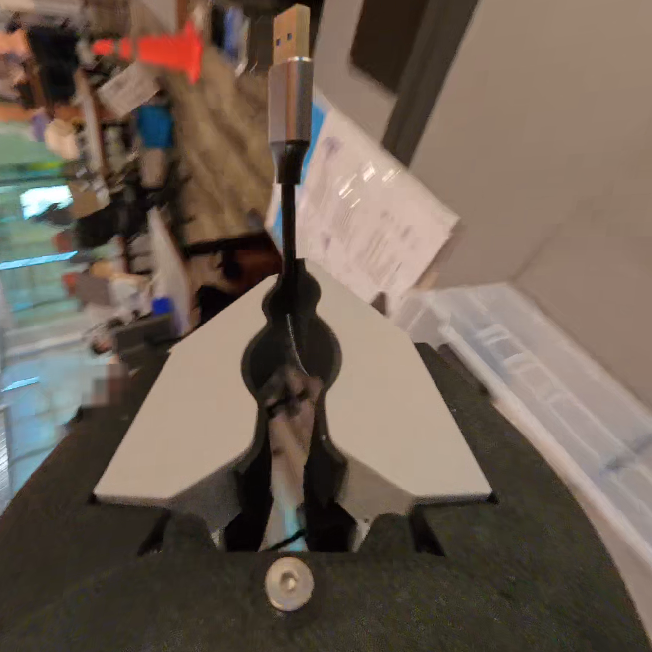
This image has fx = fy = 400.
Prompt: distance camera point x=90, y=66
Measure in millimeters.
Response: Somewhere near 4414 mm.

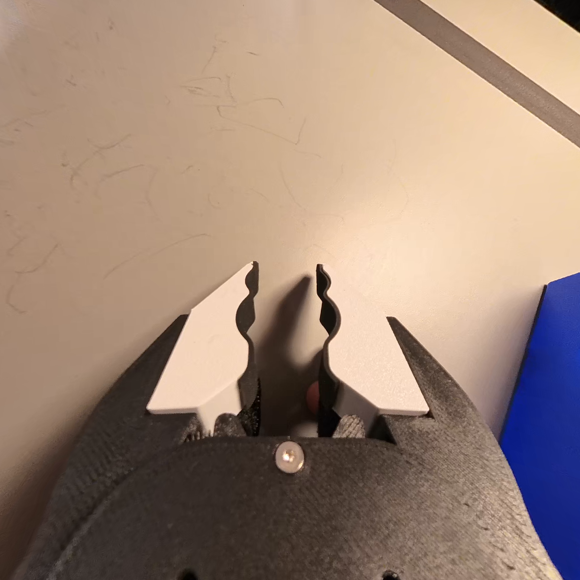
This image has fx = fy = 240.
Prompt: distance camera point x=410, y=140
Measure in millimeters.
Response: Somewhere near 207 mm.

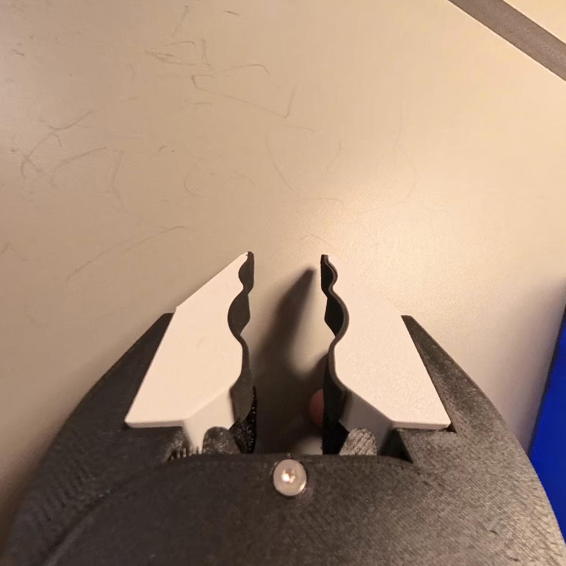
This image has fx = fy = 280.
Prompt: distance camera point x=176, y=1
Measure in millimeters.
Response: Somewhere near 197 mm.

